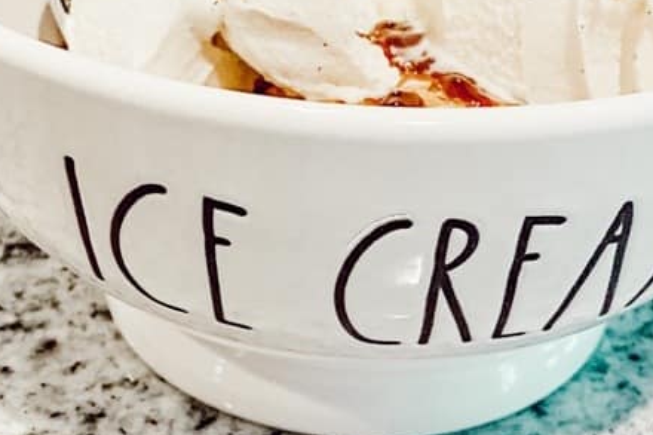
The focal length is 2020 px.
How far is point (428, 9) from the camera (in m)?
0.338
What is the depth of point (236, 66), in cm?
30.5
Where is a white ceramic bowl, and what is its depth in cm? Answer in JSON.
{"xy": [322, 187], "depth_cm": 24.8}
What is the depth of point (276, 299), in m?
0.260
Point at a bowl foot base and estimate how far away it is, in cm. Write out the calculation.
Pixel: (355, 379)
Endpoints: (137, 352), (555, 388)
Size in the image = √((555 − 137)² + (388 − 352)²) = 420 px
True size ≈ 6.0 cm
Distance = focal length × true size / size in the image = 2020 × 6.0 / 420 = 28.9 cm
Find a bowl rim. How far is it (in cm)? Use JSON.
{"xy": [339, 115], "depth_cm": 24.4}
